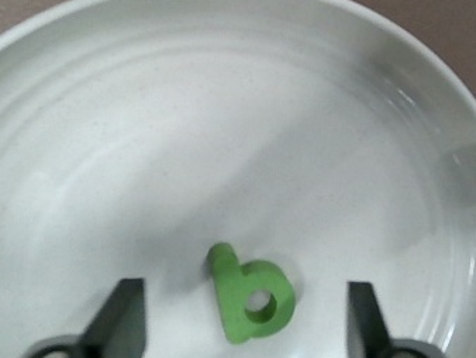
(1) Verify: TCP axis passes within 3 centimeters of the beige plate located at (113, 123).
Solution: no
